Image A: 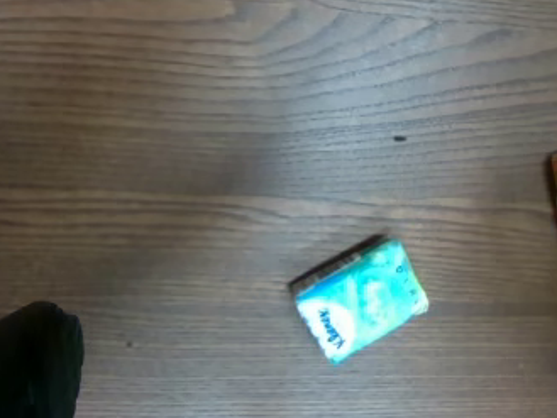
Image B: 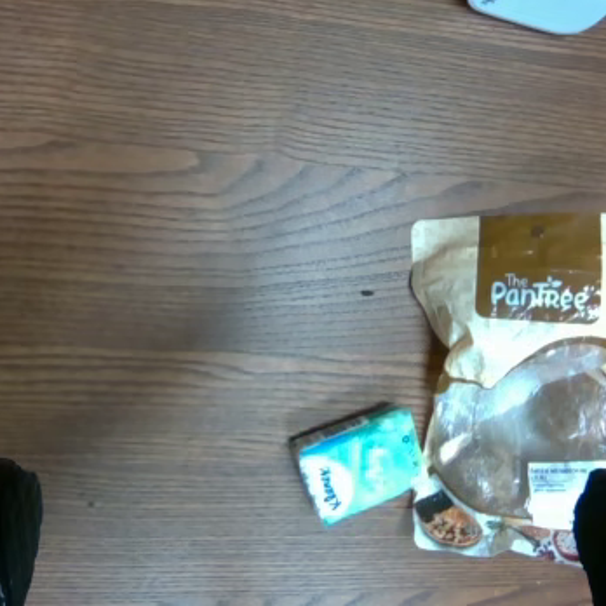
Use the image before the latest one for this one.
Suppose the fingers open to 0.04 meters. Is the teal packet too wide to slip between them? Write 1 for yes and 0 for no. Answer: 1
